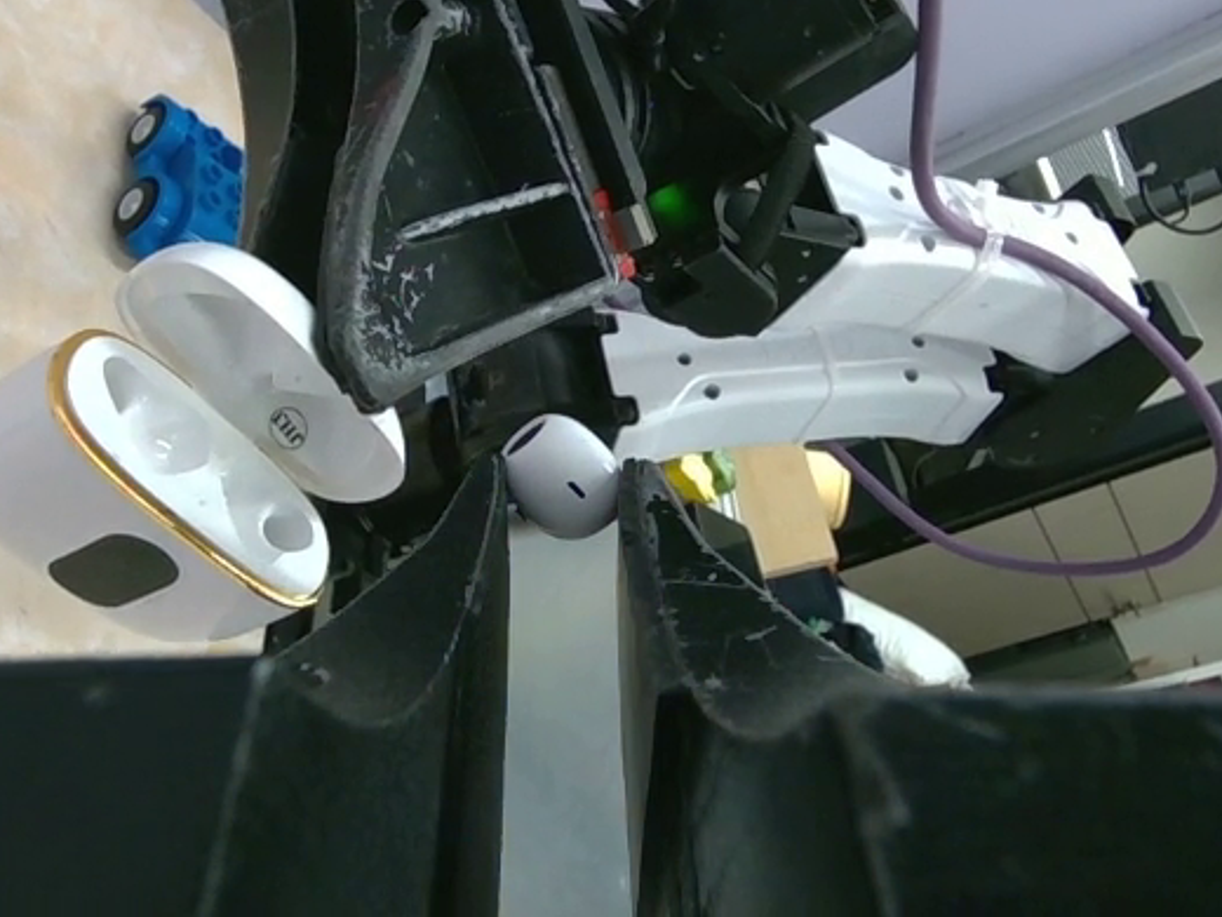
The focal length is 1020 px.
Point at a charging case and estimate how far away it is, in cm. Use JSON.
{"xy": [146, 452], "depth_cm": 13.7}
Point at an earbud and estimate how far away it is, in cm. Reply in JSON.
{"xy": [562, 471], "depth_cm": 14.8}
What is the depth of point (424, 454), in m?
0.477
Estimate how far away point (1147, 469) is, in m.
3.972
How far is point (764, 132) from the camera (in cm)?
30.4
